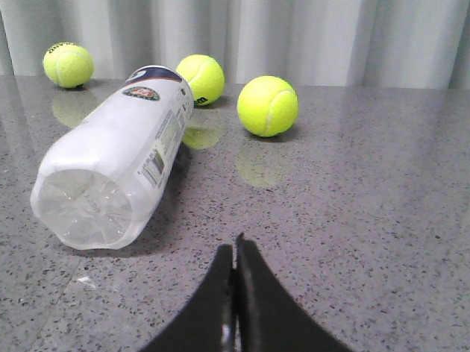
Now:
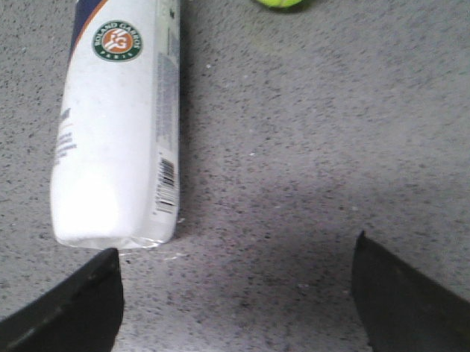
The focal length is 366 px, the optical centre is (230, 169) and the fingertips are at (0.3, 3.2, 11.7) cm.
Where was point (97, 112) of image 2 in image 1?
[114, 110]
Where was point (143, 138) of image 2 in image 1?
[145, 128]
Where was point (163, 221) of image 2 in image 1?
[145, 186]
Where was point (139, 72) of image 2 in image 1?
[152, 106]
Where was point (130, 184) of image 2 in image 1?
[126, 142]
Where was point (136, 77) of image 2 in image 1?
[150, 107]
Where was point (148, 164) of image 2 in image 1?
[144, 140]
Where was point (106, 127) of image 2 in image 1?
[118, 115]
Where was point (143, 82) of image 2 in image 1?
[154, 111]
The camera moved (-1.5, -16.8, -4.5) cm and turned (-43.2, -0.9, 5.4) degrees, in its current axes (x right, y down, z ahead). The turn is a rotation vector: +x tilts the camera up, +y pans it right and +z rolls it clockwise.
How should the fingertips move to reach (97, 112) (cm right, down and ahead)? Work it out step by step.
Match in image 1: (114, 110)
Lens distortion: small
Corrected for the turn = (114, 110) rotated by (43.2, 0.9, -5.4) degrees = (28, -279)
Shift in y = -279 − 112 = -391 px
Pixels from centre = -279 − 169 = -448 px
Depth = (focal length × move down − pixels from centre × move ahead) ÷ shift = (366 × (-16.8) − (-448) × (-4.5)) ÷ (-391) = (-6148.8 − 2016) ÷ (-391) = -8164.8 ÷ (-391) = 20.9 cm
Right of the camera = (x − centre x) × depth ÷ focal length = (97 − 230) × 20.9 ÷ 366 = -7.6 cm
Down from the camera = (y − centre y) × depth ÷ focal length = (112 − 169) × 20.9 ÷ 366 = -3.3 cm
Offset = (right, down, depth) − fingertips = (-7.6, -3.3, 20.9) − (0.3, 3.2, 11.7) = (-7.9, -6.5, 9.2) cm
If I closed now, would that point be between the fingertips? no
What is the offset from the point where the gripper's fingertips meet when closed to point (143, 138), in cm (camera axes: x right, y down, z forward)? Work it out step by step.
Match in image 1: (145, 128)
Lens distortion: small
Corrected for the turn = (145, 128) rotated by (43.2, 0.9, -5.4) degrees = (86, -243)
Shift in y = -243 − 138 = -381 px
Pixels from centre = -243 − 169 = -412 px
Depth = (focal length × move down − pixels from centre × move ahead) ÷ shift = (366 × (-16.8) − (-412) × (-4.5)) ÷ (-381) = (-6148.8 − 1854) ÷ (-381) = -8002.8 ÷ (-381) = 21.0 cm
Right of the camera = (x − centre x) × depth ÷ focal length = (143 − 230) × 21.0 ÷ 366 = -5.0 cm
Down from the camera = (y − centre y) × depth ÷ focal length = (138 − 169) × 21.0 ÷ 366 = -1.8 cm
Offset = (right, down, depth) − fingertips = (-5.0, -1.8, 21.0) − (0.3, 3.2, 11.7) = (-5.3, -5.0, 9.3) cm
If I closed now, would that point be between the fingertips? no
